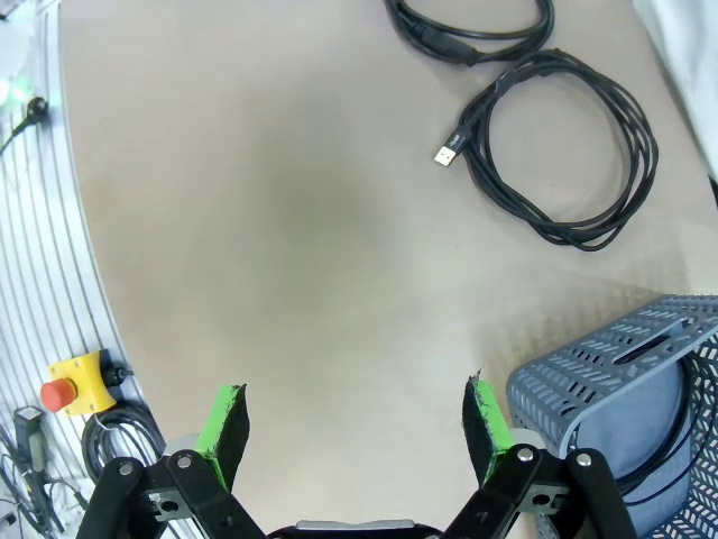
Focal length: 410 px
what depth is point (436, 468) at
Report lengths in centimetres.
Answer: 31.7 centimetres
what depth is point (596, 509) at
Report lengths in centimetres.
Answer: 6.6 centimetres
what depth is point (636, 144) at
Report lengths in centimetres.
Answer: 27.3 centimetres
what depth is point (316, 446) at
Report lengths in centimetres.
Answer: 31.7 centimetres
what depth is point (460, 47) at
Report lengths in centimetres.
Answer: 26.6 centimetres
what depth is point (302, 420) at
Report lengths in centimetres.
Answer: 31.6 centimetres
